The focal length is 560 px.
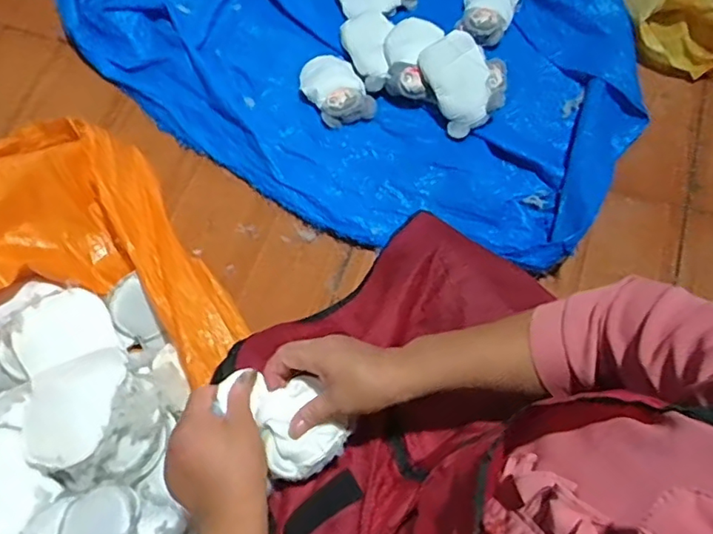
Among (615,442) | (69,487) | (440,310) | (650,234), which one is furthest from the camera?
(650,234)

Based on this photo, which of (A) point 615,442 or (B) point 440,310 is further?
(B) point 440,310

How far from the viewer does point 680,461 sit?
254 mm

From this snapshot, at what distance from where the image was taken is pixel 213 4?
4.166ft

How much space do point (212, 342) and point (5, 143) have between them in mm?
572

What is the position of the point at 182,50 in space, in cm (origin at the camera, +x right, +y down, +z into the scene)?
(-38.0, -47.5, 123.2)

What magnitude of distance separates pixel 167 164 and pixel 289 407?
31.43 inches

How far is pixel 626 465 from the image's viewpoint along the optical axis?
0.272 metres

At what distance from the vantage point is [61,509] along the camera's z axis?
0.798 metres

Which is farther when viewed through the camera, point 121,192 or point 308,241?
point 308,241

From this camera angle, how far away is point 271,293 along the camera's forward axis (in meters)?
1.073

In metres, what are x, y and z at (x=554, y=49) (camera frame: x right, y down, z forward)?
(0.443, -0.489, 1.221)

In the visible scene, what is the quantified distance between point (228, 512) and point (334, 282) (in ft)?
2.099

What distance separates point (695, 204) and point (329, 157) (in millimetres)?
773

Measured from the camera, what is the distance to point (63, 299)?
3.051ft

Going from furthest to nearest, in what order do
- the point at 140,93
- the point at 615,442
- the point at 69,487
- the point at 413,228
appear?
the point at 140,93 → the point at 69,487 → the point at 413,228 → the point at 615,442

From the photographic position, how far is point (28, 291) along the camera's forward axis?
0.927m

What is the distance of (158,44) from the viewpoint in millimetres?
1250

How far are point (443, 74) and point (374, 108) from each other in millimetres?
161

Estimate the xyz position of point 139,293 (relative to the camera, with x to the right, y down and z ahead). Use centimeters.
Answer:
(-36.5, 4.4, 96.0)

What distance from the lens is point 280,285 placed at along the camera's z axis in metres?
1.076

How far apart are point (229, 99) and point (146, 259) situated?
0.433 meters

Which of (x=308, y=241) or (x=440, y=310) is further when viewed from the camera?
(x=308, y=241)
